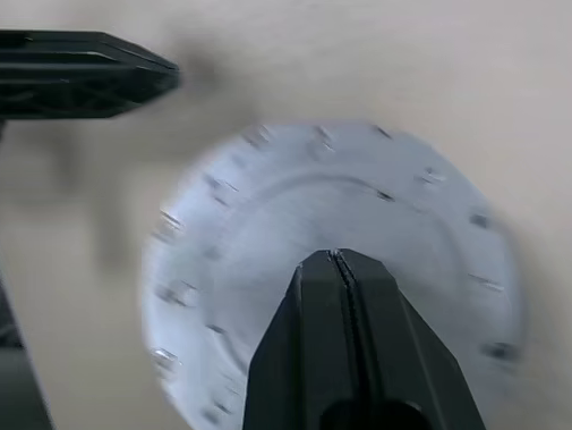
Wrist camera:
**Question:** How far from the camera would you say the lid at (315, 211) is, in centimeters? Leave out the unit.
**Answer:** 11.0

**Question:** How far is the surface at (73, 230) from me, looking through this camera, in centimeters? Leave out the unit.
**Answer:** 19.7

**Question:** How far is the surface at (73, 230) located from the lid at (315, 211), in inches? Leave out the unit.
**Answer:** 5.3

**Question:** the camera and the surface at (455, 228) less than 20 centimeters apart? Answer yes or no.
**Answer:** yes

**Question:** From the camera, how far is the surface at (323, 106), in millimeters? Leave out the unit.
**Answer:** 206

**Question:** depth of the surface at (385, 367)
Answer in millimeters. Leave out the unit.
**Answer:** 62

